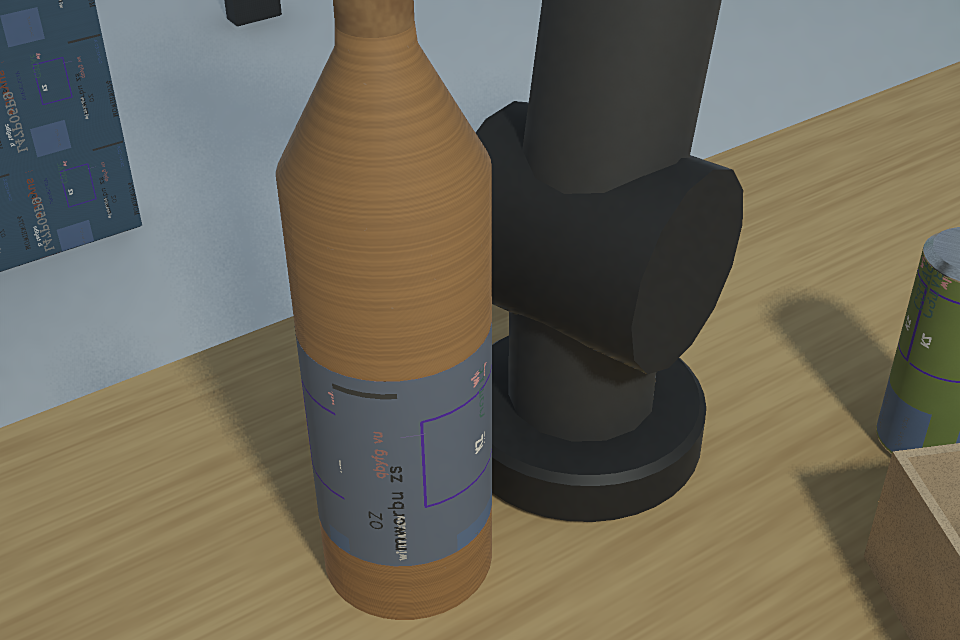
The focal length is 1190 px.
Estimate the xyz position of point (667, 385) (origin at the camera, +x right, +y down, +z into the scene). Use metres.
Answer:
(0.107, 0.037, 0.679)

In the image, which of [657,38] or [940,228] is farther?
[940,228]

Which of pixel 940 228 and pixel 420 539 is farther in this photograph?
pixel 940 228

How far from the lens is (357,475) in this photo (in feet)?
1.755

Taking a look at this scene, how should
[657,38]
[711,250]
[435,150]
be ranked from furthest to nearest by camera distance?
[711,250] → [657,38] → [435,150]

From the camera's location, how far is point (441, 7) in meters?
2.871

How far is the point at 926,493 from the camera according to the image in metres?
0.554

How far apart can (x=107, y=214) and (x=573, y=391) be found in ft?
5.246

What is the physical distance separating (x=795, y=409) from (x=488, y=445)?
24.0cm

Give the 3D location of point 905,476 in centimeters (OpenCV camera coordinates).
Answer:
(20.3, 7.5, 56.6)

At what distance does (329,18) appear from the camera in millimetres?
2823

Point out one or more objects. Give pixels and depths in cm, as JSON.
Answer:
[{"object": "bottle", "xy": [393, 318], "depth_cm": 47.7}]

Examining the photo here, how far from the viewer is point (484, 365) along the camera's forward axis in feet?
1.727

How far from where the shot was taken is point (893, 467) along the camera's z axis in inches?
22.74

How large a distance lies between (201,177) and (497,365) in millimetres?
1657

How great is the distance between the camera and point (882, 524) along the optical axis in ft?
1.956

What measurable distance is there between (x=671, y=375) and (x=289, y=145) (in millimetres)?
300

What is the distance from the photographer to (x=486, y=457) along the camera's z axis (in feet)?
1.848
